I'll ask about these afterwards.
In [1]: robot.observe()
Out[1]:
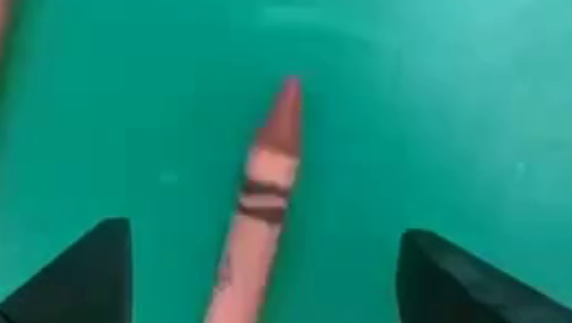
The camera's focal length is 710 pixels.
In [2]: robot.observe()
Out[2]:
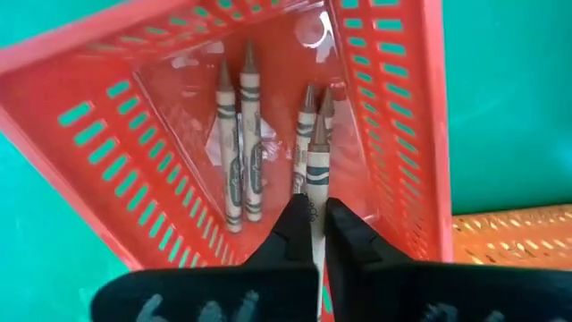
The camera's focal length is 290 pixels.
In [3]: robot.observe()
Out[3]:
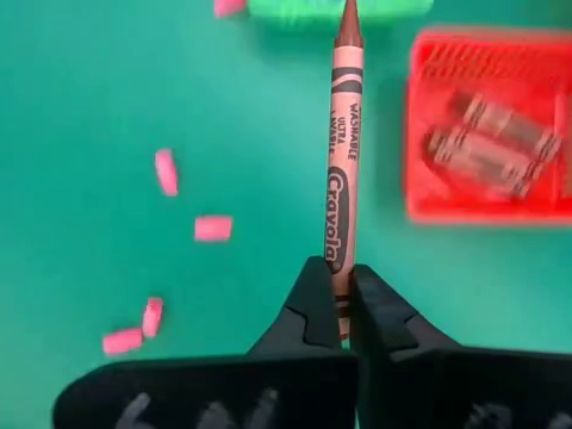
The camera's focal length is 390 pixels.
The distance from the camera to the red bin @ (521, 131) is 11.5 inches.
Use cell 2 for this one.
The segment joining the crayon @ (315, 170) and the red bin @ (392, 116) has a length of 1.4 inches.
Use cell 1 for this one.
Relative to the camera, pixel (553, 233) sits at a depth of 5.2 inches.
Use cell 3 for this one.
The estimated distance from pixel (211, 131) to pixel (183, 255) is 3.8 inches.
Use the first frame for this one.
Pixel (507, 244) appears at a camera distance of 5.2 inches.
